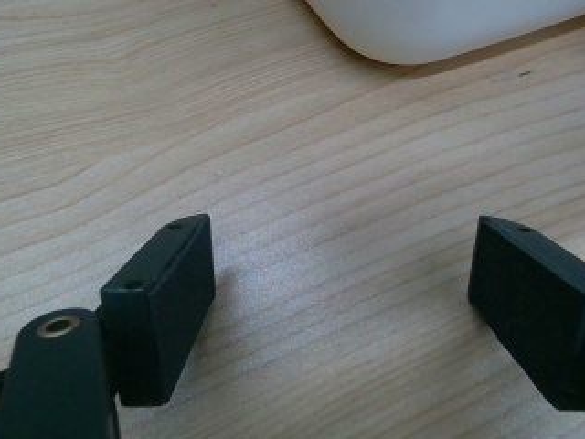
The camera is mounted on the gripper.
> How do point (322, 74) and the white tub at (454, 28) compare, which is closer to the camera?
white tub at (454, 28)
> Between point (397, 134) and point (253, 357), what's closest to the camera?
point (253, 357)
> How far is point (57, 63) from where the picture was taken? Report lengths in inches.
5.9
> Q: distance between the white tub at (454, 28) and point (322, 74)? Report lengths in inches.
1.8
